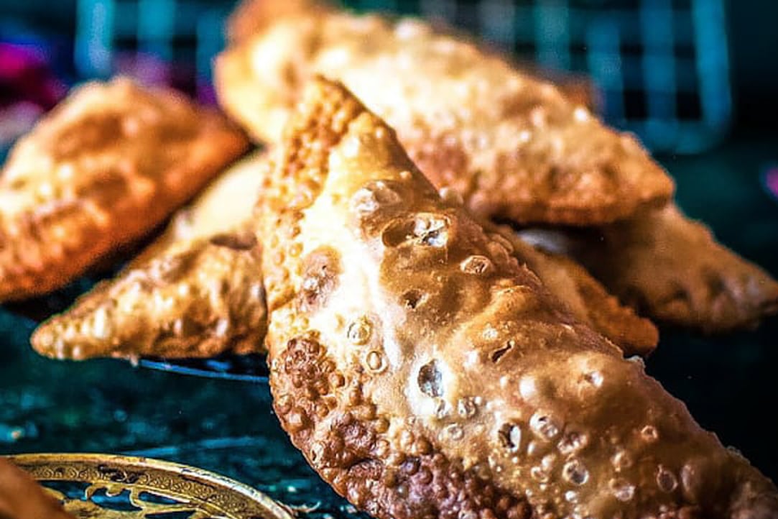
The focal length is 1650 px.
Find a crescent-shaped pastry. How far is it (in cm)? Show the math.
Location: (228, 292)
Edges: (34, 331), (651, 322)
Size in the image = sqrt((651 - 34)^2 + (331 - 322)^2) = 617 px
Real size ≈ 12.9 cm
Depth = focal length * real size / size in the image = 1650 * 12.9 / 617 = 34.5 cm
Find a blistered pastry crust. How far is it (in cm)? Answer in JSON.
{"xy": [478, 387], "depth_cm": 27.5}
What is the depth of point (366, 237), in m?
0.29
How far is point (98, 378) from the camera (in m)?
0.37
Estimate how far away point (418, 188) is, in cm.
30.5
